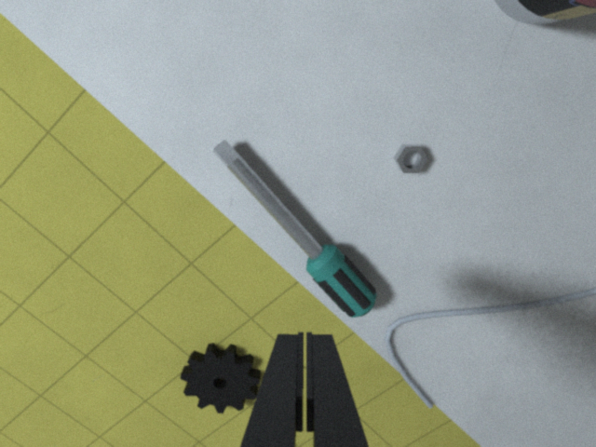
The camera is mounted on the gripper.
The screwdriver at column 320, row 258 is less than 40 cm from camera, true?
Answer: Yes
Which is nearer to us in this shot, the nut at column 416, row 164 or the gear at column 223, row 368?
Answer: The nut, it seems.
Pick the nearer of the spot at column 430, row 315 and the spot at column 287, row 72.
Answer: the spot at column 287, row 72
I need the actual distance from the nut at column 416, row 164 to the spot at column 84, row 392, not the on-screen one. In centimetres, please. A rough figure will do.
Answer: ~24 cm
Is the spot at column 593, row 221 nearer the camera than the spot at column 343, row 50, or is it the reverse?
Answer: The spot at column 343, row 50 is the nearer one.
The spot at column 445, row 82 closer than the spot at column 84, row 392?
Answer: Yes
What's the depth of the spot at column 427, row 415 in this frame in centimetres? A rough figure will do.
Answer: It's about 25 cm away.
